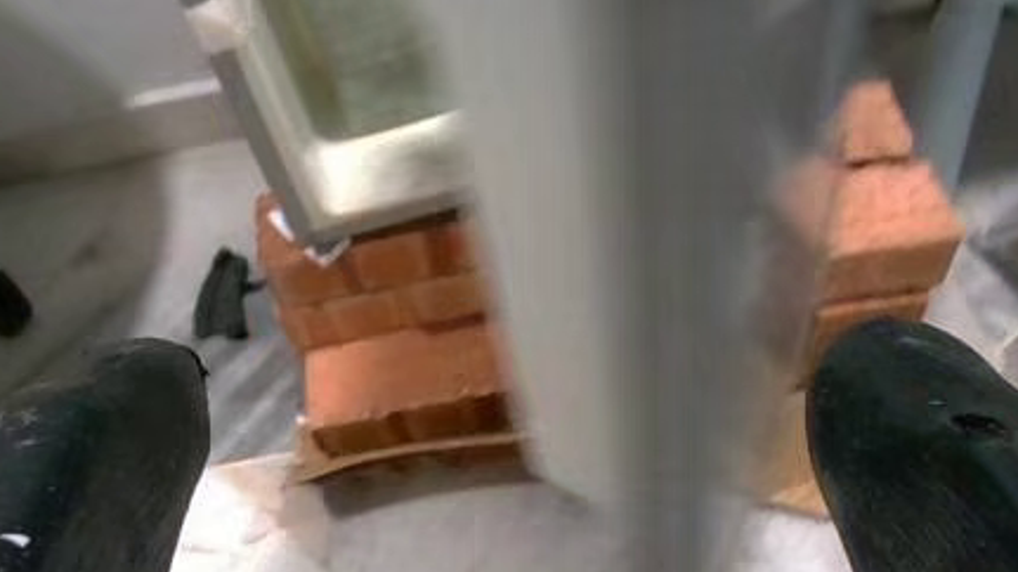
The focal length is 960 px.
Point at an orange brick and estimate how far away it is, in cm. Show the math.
Location: (896, 230)
Endpoints: (883, 167), (895, 294)
Apparent size = √((895 - 883)² + (294 - 167)²) = 128 px
Real size ≈ 10.5 cm
Distance from the camera = focal length · real size / apparent size = 960 · 10.5 / 128 = 78.8 cm
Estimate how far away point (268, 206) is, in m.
0.868
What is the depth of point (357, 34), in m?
0.785
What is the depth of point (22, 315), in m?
1.149
